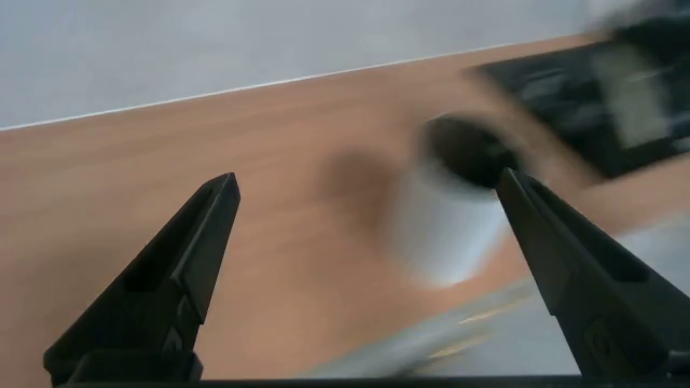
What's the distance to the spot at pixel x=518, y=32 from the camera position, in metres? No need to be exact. Roughly 0.96 metres.
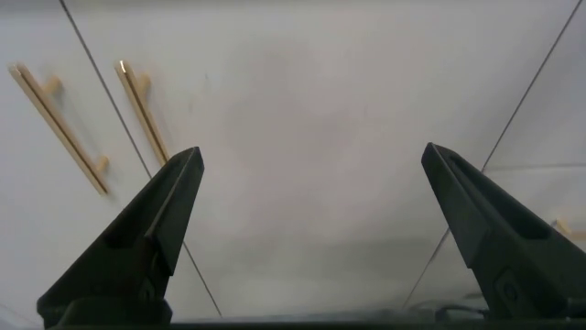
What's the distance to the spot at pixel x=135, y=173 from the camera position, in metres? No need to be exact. Roughly 0.31 metres.
